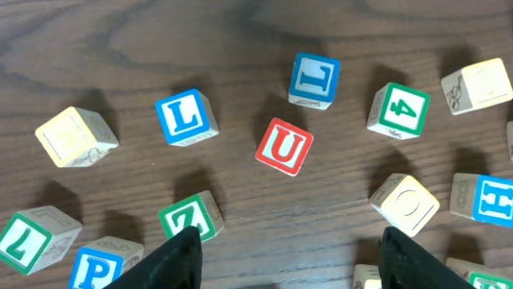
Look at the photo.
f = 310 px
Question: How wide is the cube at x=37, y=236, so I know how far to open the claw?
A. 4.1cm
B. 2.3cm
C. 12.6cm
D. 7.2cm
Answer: A. 4.1cm

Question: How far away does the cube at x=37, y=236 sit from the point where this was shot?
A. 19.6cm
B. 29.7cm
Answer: A. 19.6cm

